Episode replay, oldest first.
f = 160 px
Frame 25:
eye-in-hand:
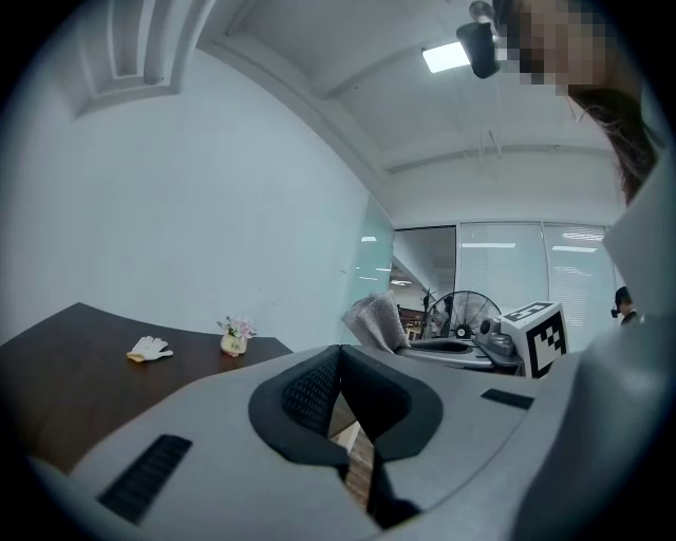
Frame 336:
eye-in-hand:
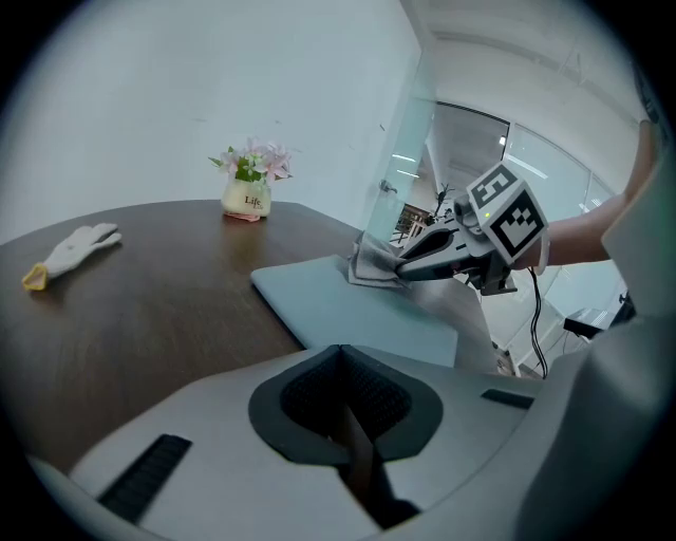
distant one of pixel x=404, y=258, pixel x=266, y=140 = pixel x=266, y=140
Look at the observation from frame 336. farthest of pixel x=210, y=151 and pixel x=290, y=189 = pixel x=290, y=189
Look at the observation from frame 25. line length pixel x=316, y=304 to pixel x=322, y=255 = 0.46m
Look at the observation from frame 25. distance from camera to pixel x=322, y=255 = 1.46m
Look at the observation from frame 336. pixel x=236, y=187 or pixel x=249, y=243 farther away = pixel x=236, y=187
